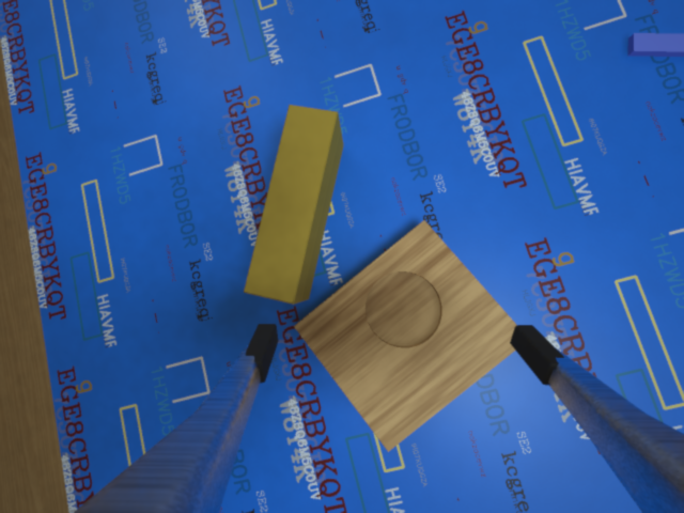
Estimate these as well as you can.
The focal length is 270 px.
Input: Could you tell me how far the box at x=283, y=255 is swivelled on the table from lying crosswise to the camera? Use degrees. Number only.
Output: 78
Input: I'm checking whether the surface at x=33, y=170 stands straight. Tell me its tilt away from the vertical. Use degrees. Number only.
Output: 90
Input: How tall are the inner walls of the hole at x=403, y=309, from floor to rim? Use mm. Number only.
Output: 4
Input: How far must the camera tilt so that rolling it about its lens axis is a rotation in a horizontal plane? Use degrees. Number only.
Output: 7
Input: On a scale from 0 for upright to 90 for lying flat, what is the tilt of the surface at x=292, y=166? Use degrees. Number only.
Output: 90
